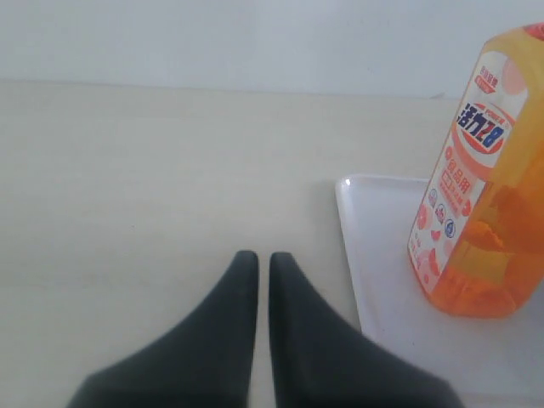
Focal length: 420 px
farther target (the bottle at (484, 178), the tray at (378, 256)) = tray
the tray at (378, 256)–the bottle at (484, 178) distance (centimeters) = 14.7
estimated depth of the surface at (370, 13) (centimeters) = 63.4
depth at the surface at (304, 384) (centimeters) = 5.5
